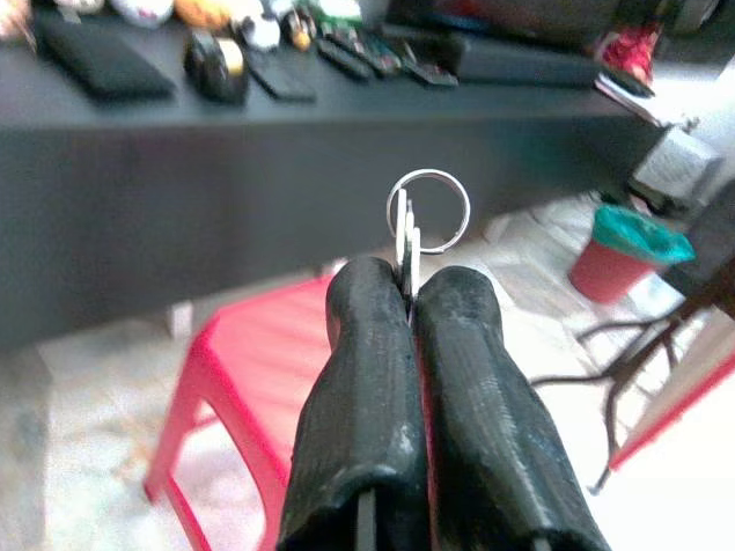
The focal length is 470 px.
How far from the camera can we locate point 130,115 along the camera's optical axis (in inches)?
21.08

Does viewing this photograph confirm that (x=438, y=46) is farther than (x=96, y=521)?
Yes

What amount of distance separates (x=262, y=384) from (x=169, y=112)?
13.65 inches

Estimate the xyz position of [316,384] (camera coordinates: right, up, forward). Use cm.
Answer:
(-0.7, -1.6, 6.9)

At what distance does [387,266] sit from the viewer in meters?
0.100

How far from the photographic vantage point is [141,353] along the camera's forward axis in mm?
944

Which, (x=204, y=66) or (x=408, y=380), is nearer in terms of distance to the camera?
(x=408, y=380)

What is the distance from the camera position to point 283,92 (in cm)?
68.5

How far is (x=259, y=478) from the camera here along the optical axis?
1.477 ft

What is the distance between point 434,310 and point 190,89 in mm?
643

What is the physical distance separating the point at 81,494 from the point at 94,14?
0.734 m

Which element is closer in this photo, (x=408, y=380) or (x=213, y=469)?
(x=408, y=380)

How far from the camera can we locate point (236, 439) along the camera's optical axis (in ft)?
1.544

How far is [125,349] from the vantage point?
941 mm

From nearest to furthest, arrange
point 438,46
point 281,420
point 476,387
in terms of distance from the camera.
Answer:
1. point 476,387
2. point 281,420
3. point 438,46

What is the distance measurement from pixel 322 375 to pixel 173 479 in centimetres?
72.5

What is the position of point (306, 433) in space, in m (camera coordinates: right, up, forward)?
(-0.008, -0.021, 0.062)

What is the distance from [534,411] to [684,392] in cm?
80.3

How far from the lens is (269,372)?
1.591 feet

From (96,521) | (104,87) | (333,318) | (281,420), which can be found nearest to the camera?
(333,318)

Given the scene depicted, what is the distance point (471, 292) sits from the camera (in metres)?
0.089

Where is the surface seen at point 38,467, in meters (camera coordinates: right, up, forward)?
(-0.526, -0.307, 0.755)

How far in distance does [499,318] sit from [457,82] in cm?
104.7
